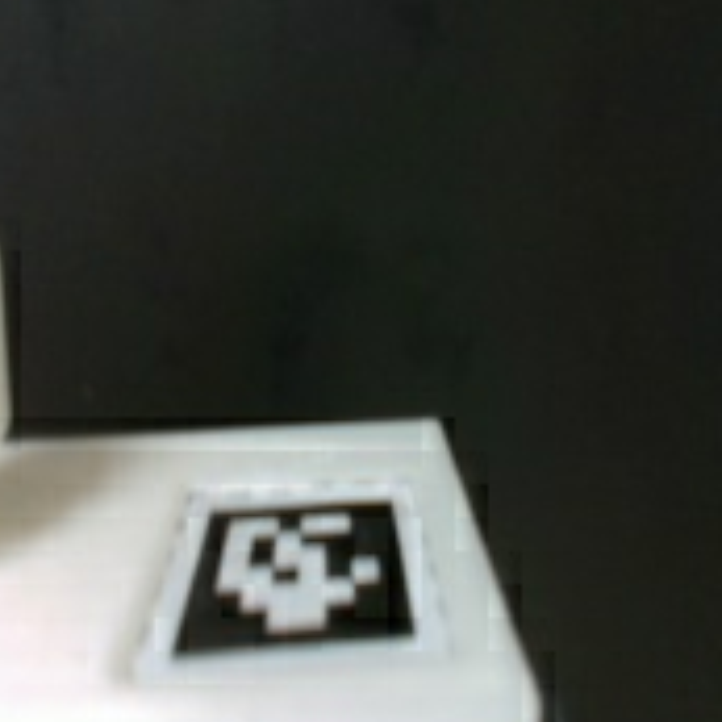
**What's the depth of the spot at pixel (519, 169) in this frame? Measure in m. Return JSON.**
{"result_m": 0.135}

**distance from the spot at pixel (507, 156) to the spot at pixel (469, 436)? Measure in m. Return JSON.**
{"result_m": 0.034}

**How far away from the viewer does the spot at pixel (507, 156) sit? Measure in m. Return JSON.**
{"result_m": 0.135}

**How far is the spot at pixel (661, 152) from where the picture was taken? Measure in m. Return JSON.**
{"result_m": 0.137}

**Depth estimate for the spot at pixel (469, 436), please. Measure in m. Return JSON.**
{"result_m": 0.143}

